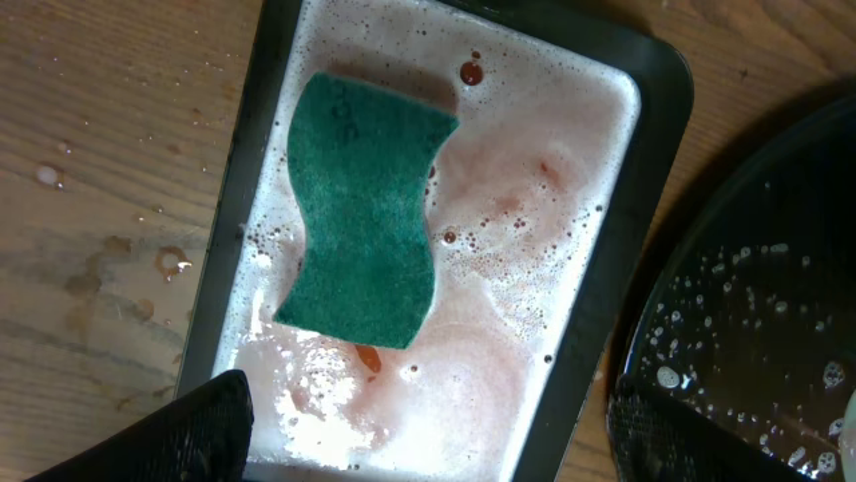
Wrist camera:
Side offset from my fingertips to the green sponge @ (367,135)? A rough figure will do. Left by 1 inch
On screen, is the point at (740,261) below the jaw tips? No
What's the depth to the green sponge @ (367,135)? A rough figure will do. 8 inches
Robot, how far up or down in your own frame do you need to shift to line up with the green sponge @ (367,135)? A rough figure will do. Up by 1 inch
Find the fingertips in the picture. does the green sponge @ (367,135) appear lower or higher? Higher
